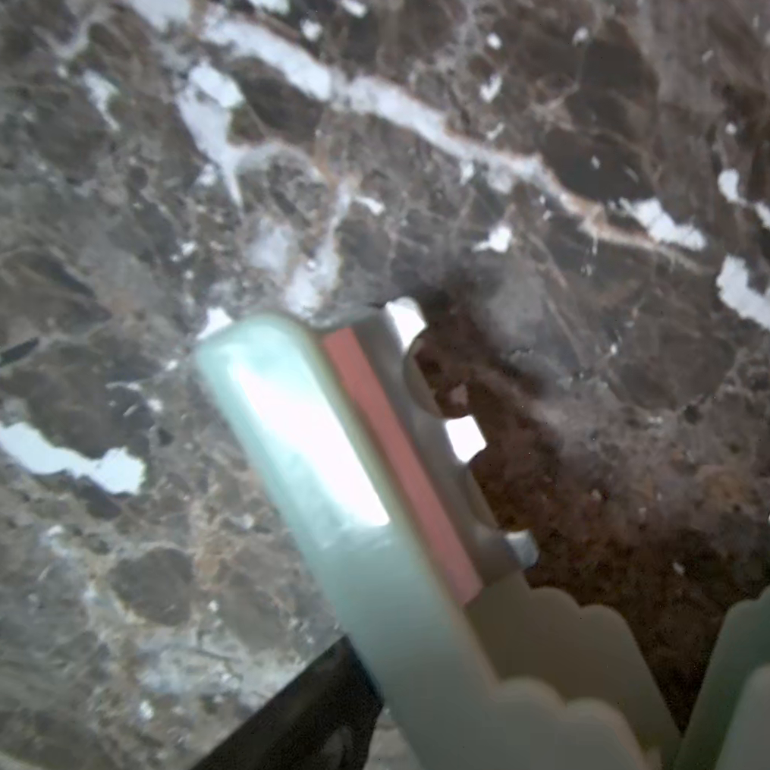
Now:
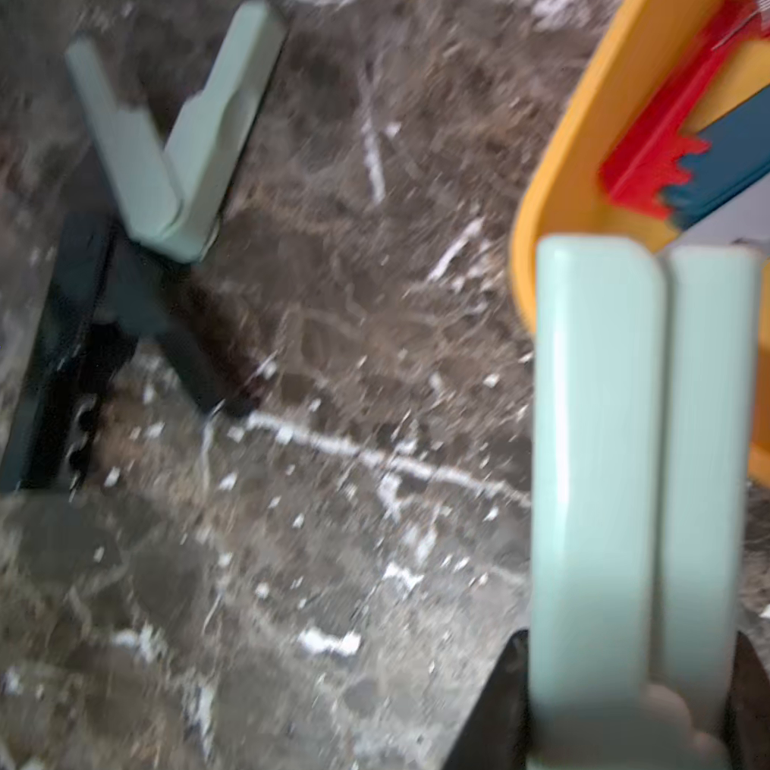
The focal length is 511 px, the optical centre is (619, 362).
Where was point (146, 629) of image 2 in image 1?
out of view
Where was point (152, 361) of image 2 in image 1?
out of view
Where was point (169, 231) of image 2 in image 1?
out of view
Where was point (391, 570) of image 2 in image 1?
[223, 328]
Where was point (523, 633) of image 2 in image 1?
moved
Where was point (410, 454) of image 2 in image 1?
[272, 20]
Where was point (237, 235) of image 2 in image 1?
out of view
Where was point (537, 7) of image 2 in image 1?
out of view
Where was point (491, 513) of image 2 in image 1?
[499, 239]
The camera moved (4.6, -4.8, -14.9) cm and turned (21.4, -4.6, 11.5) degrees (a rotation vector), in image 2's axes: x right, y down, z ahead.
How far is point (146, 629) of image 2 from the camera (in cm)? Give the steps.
Same point in image 1: out of view, so can't triangulate
Depth ≈ 25.0 cm
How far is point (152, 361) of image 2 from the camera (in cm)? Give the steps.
Same point in image 1: out of view, so can't triangulate
Depth ≈ 27.9 cm
